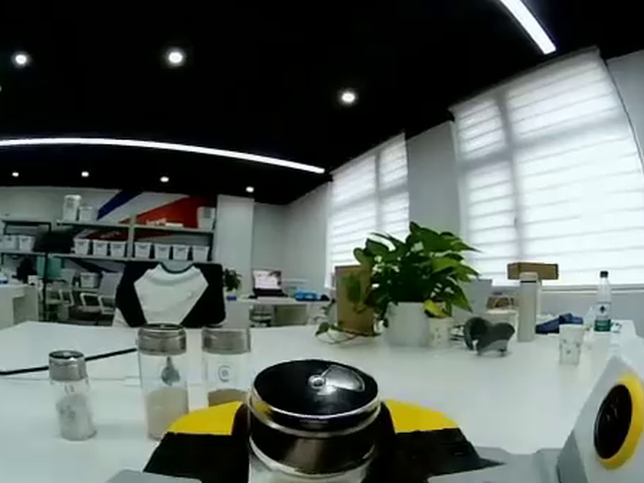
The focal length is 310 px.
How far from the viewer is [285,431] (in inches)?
3.12

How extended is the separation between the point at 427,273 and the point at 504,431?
0.563 metres

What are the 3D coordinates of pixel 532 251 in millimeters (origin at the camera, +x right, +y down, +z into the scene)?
(1589, 36, 1895)

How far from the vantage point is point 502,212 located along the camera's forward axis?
2.159 m

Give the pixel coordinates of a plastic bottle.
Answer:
(601, 304)

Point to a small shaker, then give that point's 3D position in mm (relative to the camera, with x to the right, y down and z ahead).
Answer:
(69, 394), at (-245, 140, 188)

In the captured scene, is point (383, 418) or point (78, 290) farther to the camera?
point (78, 290)

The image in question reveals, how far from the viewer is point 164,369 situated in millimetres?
249

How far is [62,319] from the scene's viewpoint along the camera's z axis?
10.299ft

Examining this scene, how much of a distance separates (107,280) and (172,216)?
1604mm

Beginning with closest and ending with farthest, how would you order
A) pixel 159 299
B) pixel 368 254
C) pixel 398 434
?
pixel 398 434 < pixel 368 254 < pixel 159 299

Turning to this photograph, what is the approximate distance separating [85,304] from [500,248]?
498.0 cm

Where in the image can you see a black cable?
[13, 372]

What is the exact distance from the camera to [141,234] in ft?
14.434

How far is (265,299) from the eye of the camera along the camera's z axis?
3179mm

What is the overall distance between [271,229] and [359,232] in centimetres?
225.7

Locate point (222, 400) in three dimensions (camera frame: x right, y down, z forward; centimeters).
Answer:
(-10.5, 16.5, 27.5)

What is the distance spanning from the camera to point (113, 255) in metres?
3.994

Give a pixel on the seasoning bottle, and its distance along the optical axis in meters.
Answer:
(314, 440), 0.077 meters

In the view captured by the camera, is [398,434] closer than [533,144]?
Yes

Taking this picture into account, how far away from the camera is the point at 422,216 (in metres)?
2.907

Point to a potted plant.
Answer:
[418, 278]
